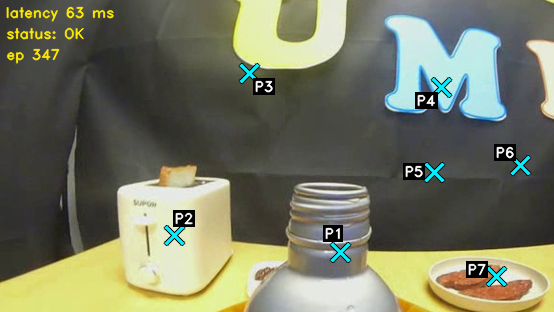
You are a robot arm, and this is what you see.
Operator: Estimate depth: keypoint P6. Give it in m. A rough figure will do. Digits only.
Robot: 0.62
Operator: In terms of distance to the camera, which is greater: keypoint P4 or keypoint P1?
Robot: keypoint P4
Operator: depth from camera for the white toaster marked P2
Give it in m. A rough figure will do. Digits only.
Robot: 0.37
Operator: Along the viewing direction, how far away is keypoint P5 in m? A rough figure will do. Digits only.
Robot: 0.65
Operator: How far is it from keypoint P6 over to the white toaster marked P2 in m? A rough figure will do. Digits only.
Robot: 0.79
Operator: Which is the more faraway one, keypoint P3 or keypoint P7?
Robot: keypoint P3
